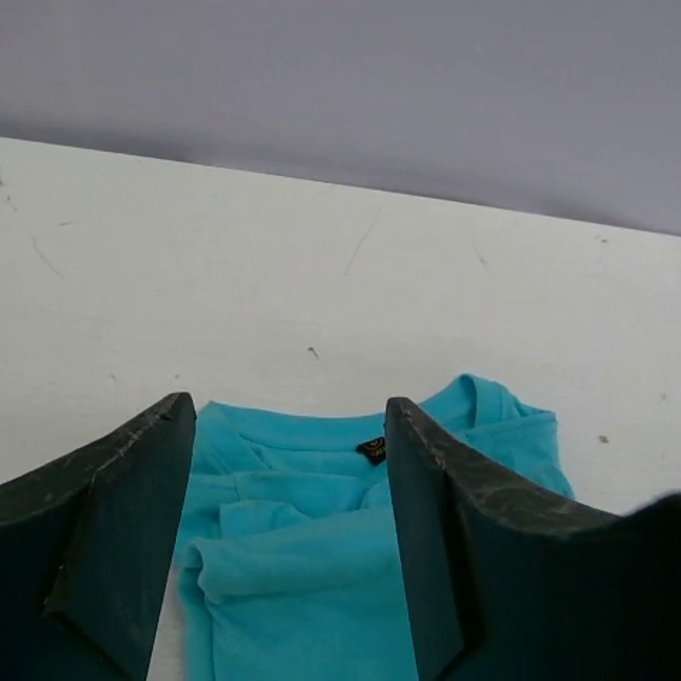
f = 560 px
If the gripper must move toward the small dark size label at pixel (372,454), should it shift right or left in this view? right
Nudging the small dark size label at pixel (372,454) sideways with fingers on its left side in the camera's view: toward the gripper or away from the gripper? away from the gripper
